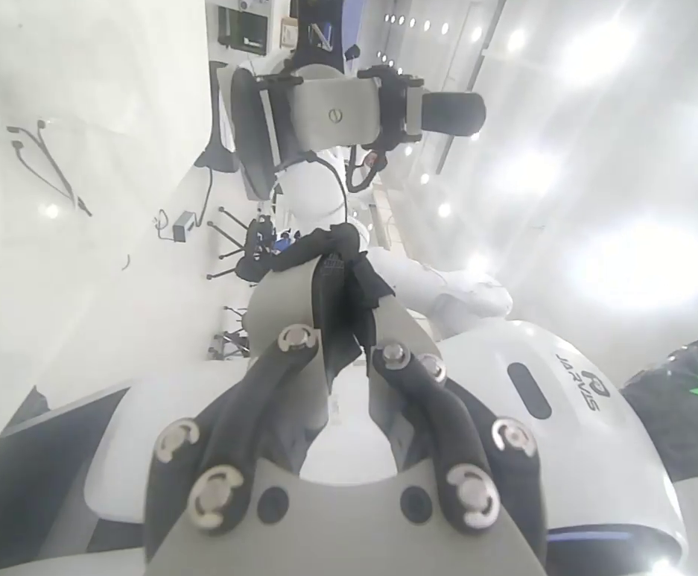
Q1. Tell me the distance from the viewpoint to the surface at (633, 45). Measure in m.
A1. roughly 3.393 m

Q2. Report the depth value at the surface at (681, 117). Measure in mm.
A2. roughly 3099 mm

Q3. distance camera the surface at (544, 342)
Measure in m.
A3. roughly 0.429 m

